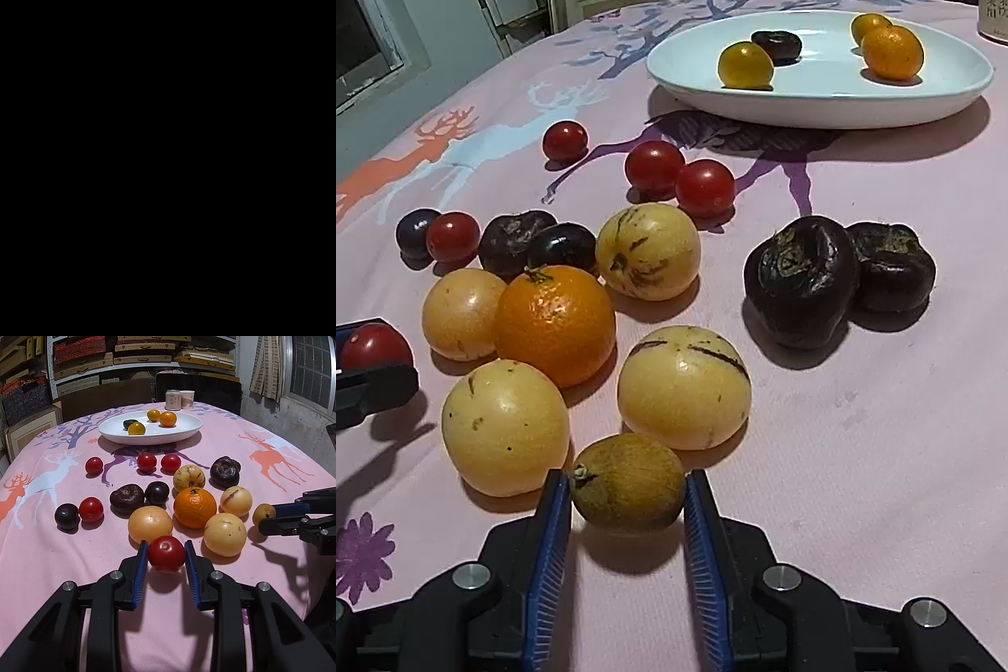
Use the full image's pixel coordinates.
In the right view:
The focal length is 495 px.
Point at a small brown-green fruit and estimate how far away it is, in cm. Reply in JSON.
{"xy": [626, 479], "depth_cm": 11.1}
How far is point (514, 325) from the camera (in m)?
0.165
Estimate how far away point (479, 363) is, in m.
0.204
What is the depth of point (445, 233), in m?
0.249
